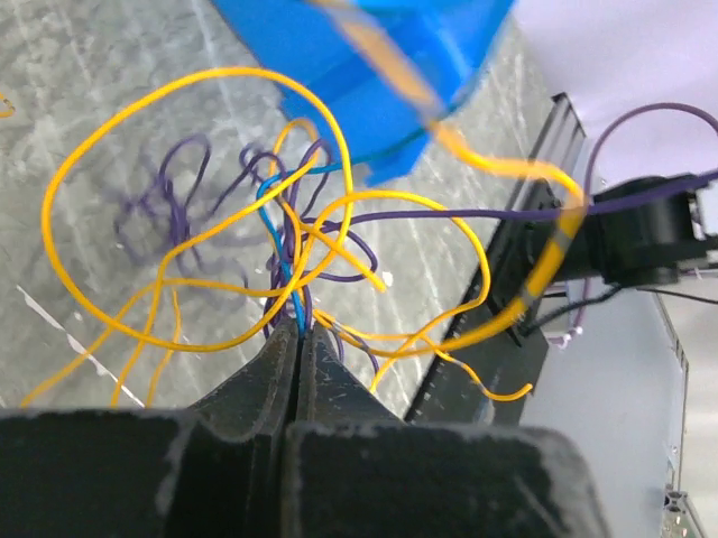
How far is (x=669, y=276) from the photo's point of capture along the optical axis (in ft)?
1.291

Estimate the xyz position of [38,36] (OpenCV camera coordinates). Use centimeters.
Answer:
(-14.0, -10.2, 20.1)

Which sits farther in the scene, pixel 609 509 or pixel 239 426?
pixel 609 509

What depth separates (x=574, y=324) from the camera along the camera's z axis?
544 mm

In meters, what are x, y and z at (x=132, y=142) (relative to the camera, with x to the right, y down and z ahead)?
(-0.109, -0.061, 0.225)

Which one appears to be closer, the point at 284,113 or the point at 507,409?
the point at 284,113

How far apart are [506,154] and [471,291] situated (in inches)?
6.89

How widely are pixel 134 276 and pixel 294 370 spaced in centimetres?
14.7

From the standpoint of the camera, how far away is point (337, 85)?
269 millimetres

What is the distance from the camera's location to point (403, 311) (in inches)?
13.85

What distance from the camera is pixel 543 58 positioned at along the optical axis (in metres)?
0.649

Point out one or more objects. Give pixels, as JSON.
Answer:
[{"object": "thin coloured cables", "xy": [434, 123]}]

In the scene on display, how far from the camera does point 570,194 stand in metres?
0.610

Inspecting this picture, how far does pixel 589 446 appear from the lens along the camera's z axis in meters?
0.538

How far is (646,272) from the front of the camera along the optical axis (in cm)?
40.0

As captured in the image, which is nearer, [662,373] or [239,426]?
[239,426]

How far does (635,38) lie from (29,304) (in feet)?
2.215

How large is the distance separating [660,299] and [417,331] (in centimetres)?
68.5
